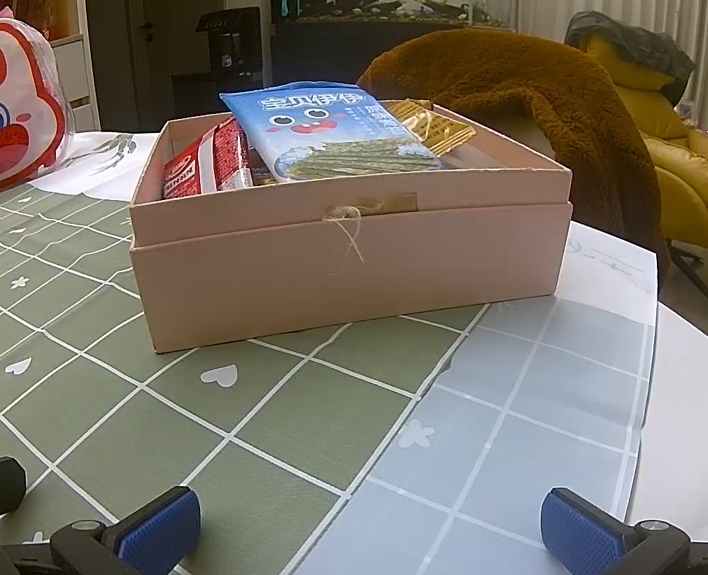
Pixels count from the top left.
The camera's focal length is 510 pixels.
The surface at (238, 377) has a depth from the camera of 7.9 in.
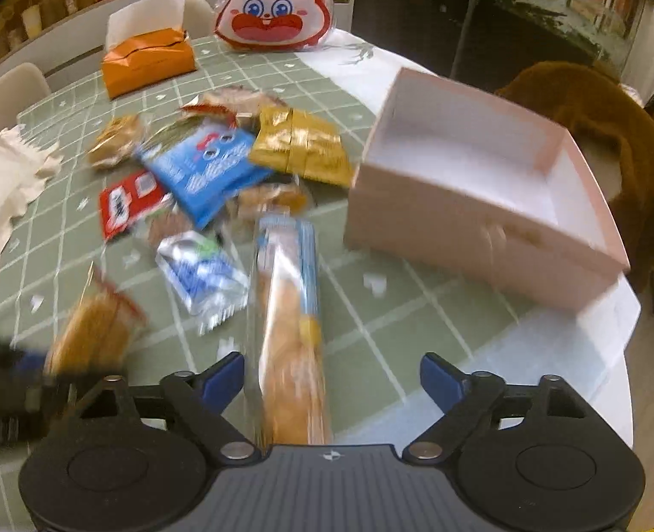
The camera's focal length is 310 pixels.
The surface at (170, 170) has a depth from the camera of 9.2 in.
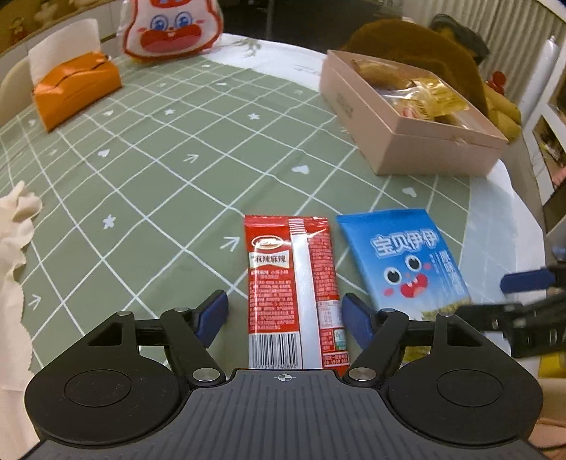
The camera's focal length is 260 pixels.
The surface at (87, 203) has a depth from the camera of 7.7 in.
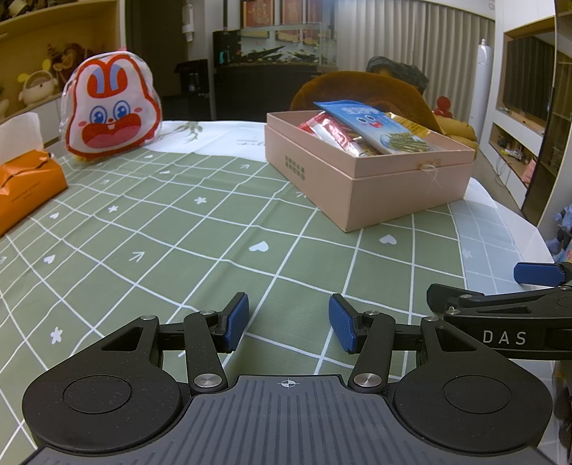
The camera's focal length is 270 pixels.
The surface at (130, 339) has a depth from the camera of 3.1 in.
